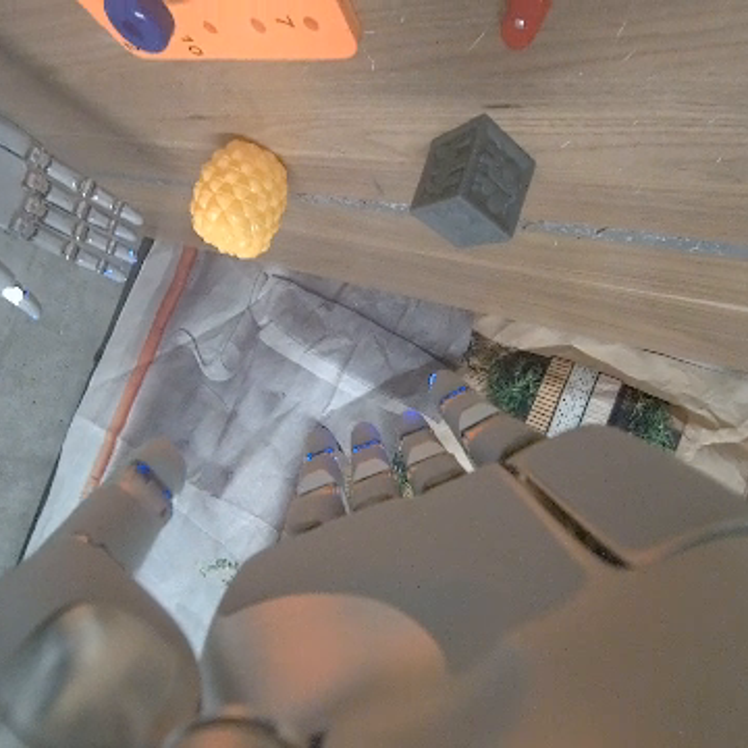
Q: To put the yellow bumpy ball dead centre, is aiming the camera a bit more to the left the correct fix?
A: yes
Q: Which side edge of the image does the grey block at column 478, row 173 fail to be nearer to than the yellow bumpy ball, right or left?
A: left
